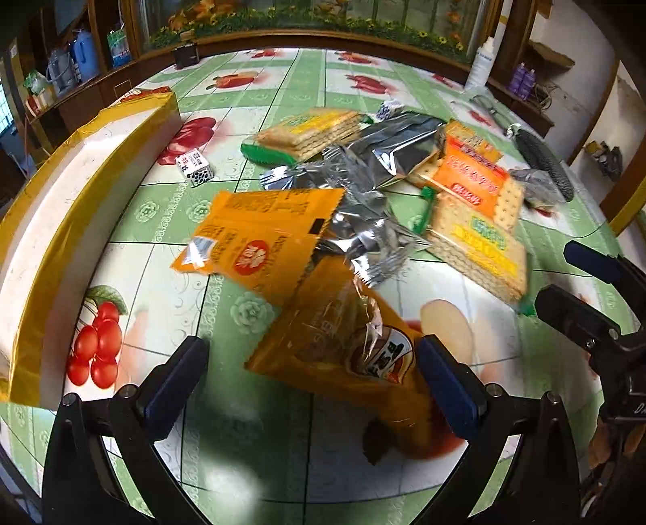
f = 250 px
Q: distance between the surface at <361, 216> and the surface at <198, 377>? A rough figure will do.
11cm
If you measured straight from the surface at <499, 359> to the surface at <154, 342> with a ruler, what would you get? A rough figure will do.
20cm
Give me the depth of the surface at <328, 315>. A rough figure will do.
10cm
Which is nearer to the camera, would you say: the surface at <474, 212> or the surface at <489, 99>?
the surface at <474, 212>
